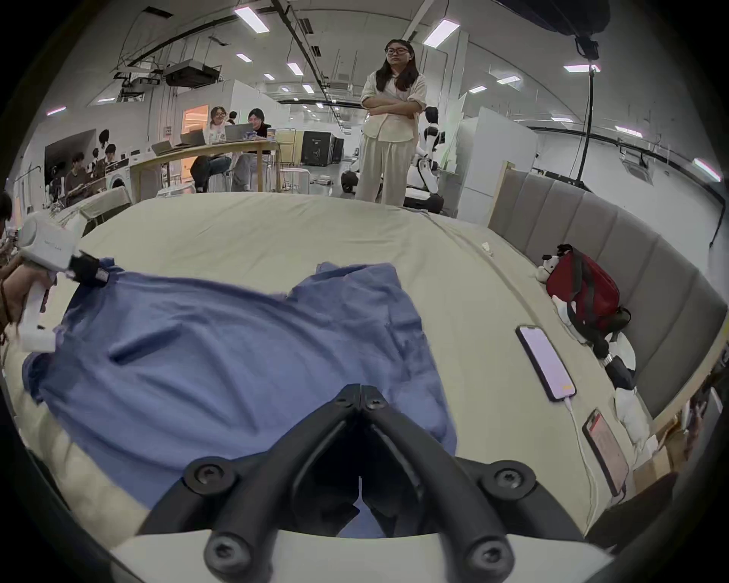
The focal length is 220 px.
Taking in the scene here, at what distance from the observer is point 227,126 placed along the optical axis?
4.572ft

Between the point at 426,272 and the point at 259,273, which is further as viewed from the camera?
the point at 426,272

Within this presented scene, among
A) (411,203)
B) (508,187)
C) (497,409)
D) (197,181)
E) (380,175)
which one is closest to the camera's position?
(497,409)

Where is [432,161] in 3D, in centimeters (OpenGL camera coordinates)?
(90.9, 173.9, -247.1)

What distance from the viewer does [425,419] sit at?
177 millimetres

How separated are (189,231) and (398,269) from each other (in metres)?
0.552

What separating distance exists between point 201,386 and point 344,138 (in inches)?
306.21

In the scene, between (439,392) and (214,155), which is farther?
(214,155)

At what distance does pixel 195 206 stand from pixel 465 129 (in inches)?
136.91

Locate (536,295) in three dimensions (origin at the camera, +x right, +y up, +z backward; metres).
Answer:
(0.454, -0.010, -0.454)

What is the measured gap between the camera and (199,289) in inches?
10.86

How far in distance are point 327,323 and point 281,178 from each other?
2.446 metres

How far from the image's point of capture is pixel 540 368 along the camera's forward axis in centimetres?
25.6

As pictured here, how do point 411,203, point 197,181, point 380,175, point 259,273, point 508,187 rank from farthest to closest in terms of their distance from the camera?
1. point 411,203
2. point 197,181
3. point 380,175
4. point 508,187
5. point 259,273

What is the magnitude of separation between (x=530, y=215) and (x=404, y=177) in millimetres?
855

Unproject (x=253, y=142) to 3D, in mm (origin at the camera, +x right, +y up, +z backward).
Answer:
(-850, 1139, -1245)

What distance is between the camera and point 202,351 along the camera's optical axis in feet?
0.658

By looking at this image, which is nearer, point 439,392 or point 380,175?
point 439,392

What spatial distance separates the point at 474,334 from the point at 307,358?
0.249 m

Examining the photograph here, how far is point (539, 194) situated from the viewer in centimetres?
61.8

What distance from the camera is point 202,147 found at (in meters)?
1.175

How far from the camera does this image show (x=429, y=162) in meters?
2.447

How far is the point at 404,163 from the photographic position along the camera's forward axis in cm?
121.6
